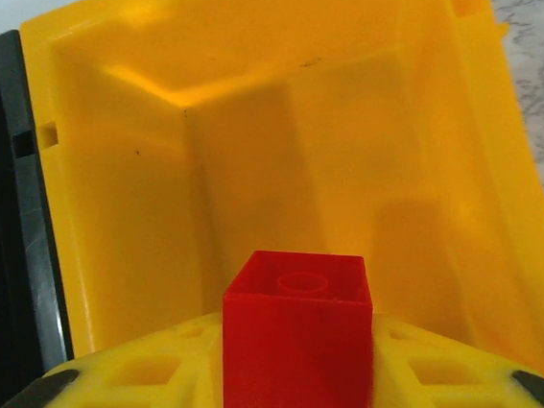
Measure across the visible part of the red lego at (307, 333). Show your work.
Physical span ~ 3.0 cm
Opposite edges: (224, 333), (371, 333)
Span in pixels = 371 - 224 = 147 px
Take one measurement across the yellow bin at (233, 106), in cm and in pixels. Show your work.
Physical span ~ 12.4 cm
Opposite edges: (45, 182), (538, 182)
Span in pixels = 538 - 45 = 493 px
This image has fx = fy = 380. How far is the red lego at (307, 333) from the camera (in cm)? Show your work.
Depth = focal length * physical span / span in pixels = 380 * 3.0 / 147 = 7.8 cm
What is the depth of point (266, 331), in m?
0.08
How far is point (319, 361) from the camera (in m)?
0.08
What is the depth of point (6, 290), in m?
0.20
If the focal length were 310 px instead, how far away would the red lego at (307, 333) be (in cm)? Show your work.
Depth = focal length * physical span / span in pixels = 310 * 3.0 / 147 = 6.3 cm
